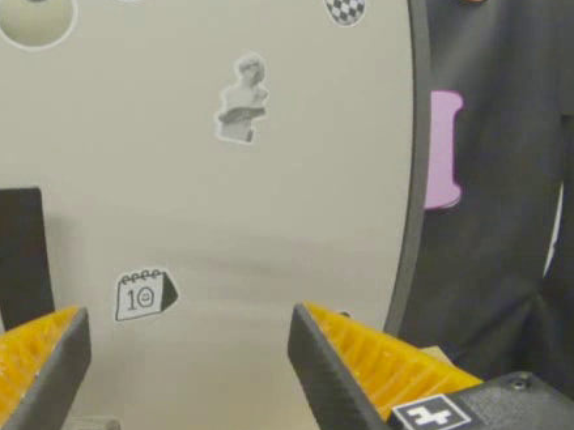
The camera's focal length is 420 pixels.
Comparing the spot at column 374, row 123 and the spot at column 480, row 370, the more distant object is the spot at column 480, row 370.
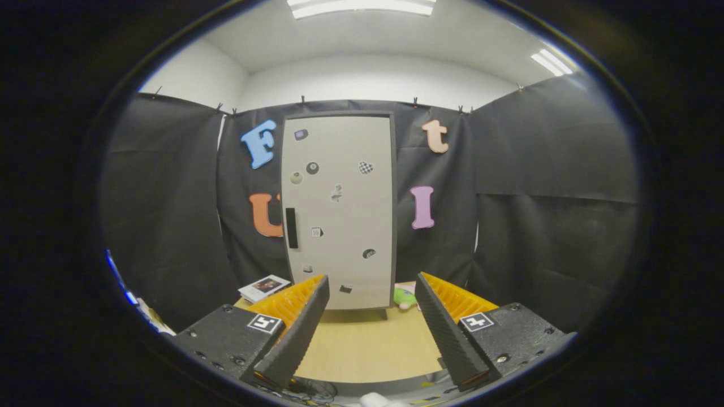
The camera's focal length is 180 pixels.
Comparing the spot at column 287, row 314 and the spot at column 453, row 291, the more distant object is the spot at column 453, row 291.
